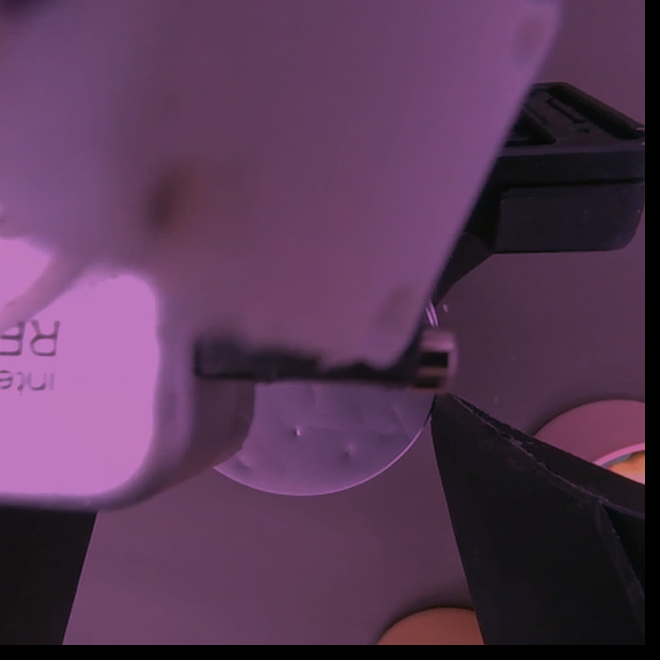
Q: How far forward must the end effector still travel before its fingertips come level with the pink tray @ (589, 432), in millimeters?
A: 12
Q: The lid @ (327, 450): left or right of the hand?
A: right
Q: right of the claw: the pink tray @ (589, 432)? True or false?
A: True.
